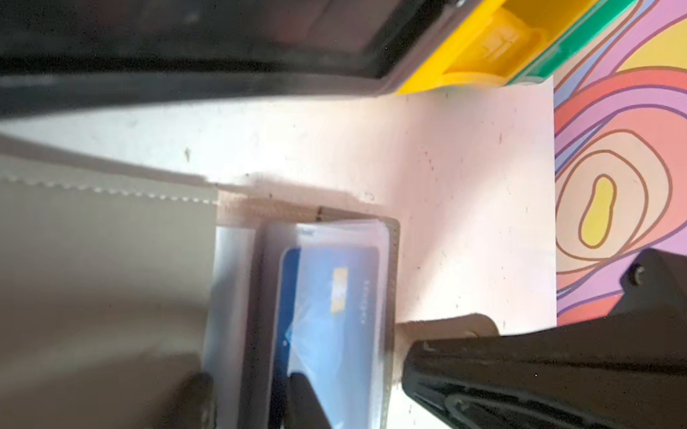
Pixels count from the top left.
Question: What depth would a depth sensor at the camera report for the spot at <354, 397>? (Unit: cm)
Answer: 13.1 centimetres

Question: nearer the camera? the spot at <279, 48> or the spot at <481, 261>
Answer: the spot at <279, 48>

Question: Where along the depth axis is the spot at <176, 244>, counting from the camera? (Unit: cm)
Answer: 9.2 centimetres

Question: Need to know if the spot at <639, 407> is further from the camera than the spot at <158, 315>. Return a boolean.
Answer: true

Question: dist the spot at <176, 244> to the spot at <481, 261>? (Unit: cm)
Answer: 26.6 centimetres

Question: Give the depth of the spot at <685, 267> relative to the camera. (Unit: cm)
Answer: 17.5 centimetres

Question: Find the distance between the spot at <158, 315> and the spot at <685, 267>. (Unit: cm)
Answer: 17.0 centimetres

